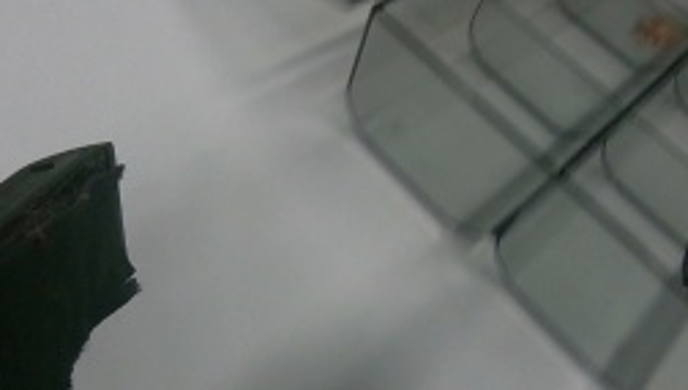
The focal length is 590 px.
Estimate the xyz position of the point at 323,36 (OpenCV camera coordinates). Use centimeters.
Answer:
(-0.7, -5.4, 20.1)

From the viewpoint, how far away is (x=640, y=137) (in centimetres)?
20.9

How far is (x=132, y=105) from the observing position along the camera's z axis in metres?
0.170

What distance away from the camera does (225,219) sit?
15.8 cm

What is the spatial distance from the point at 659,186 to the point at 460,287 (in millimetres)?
87

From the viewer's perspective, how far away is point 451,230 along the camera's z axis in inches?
6.79

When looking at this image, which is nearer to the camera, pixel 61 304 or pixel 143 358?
pixel 61 304

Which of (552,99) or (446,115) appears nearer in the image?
(446,115)

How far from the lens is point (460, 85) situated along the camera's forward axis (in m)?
0.141

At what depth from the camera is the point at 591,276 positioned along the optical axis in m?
0.143

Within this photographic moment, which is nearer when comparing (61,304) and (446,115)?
(61,304)

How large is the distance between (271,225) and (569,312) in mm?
82

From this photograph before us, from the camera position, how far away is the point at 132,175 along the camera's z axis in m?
0.158

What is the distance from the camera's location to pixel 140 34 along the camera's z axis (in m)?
0.184

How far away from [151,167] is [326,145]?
1.98 inches

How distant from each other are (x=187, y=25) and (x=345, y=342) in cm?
11.2

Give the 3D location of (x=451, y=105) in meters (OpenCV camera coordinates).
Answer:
(0.026, -0.022, 0.144)
